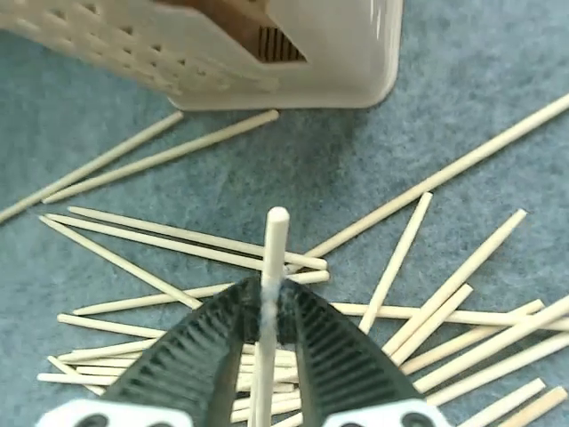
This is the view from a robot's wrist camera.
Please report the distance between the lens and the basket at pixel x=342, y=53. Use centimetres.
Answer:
15.8 centimetres.
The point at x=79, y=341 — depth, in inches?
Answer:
11.2 inches.
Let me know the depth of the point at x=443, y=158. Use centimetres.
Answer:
20.0 centimetres.
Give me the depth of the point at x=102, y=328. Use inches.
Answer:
10.7 inches.
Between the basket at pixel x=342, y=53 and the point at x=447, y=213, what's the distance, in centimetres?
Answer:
9.4 centimetres.
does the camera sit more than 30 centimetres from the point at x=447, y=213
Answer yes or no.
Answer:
No.
